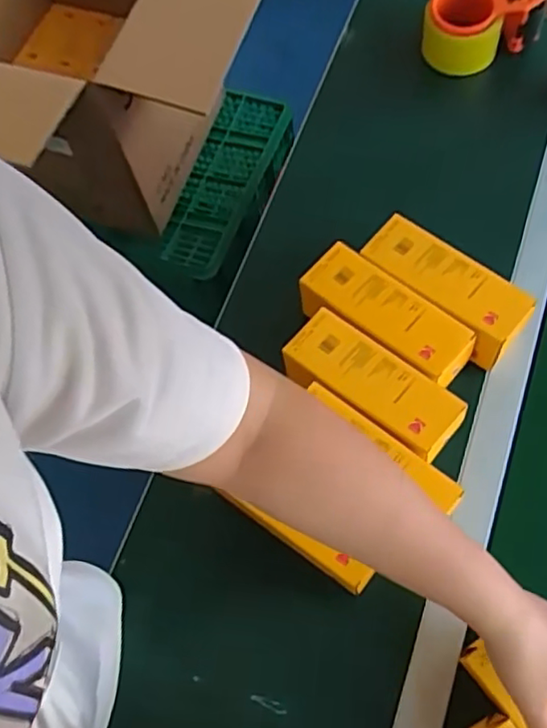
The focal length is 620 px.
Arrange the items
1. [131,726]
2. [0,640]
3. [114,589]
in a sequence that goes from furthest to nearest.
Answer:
[114,589] → [131,726] → [0,640]

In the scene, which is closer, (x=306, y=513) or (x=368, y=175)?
(x=306, y=513)

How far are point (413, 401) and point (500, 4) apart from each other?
1.822 feet

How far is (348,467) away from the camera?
37.5 cm

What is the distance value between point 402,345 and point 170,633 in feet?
1.154

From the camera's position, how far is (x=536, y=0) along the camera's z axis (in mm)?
822

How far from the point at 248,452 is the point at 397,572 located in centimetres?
13.5

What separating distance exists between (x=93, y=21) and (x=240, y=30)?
29.6 cm

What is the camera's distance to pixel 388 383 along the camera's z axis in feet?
1.934

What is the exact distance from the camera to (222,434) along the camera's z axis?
342 millimetres

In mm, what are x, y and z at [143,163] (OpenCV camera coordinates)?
(-222, -339, 1206)

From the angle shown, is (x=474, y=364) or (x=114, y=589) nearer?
(x=114, y=589)

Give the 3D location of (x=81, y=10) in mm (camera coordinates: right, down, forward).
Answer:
(-346, -637, 1333)

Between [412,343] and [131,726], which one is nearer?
[131,726]

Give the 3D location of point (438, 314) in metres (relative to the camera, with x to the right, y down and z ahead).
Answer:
(0.164, -0.045, 0.621)

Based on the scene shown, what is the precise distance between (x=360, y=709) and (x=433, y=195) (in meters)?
0.684

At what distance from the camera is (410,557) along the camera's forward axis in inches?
15.20

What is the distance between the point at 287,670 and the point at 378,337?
327mm

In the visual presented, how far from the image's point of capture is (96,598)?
527 millimetres

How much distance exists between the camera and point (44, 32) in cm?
137.0

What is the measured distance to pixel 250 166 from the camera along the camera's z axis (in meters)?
1.367

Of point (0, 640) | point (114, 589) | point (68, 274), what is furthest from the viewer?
point (114, 589)

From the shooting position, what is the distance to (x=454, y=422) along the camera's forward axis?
568 millimetres
